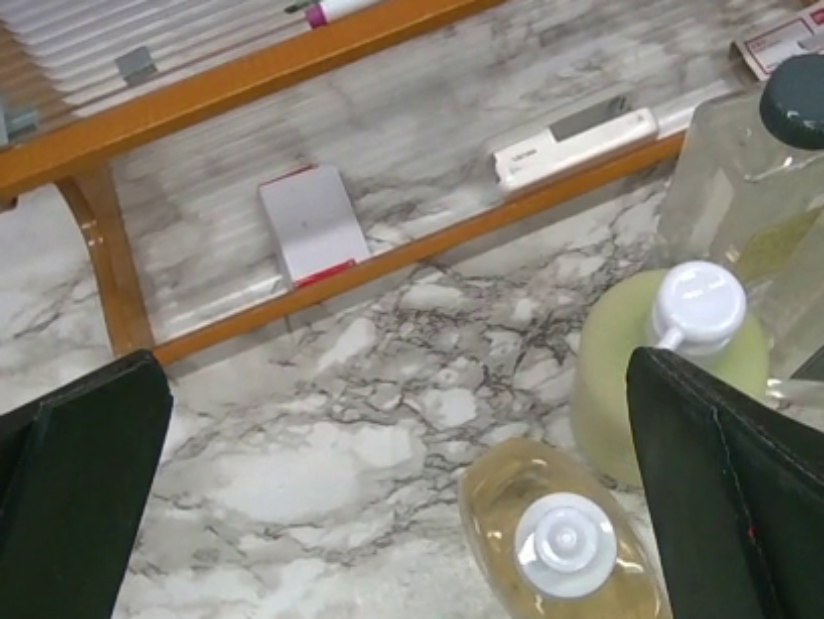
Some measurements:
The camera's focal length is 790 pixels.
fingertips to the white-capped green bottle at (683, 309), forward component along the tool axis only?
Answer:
8.0 cm
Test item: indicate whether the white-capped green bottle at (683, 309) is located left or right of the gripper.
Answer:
right
